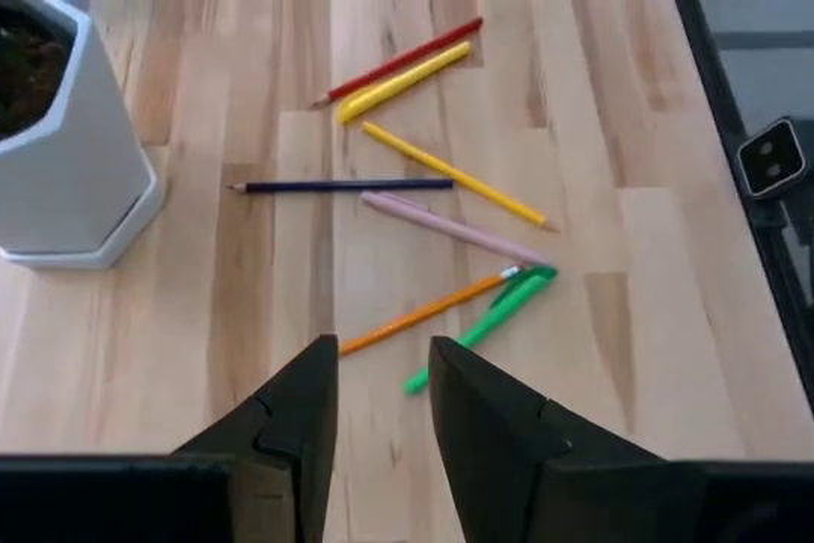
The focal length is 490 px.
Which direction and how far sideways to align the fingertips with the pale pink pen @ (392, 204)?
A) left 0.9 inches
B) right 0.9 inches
B)
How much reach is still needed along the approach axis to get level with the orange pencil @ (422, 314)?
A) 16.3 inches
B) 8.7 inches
B)
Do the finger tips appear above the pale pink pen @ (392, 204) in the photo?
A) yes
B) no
B)
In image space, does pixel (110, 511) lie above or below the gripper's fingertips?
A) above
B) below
B)
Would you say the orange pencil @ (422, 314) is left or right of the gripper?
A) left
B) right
B)
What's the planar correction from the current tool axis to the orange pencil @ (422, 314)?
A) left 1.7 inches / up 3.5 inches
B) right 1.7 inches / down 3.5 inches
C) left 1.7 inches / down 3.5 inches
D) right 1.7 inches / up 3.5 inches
B)
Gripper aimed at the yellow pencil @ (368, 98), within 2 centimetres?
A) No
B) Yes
A)
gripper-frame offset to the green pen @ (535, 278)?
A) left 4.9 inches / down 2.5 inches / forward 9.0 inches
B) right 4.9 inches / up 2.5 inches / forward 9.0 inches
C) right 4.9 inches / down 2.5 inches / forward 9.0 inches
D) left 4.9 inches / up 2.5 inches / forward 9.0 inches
C)
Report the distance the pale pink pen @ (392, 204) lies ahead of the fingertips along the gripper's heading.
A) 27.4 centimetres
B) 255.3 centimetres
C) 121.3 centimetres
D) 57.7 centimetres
A)
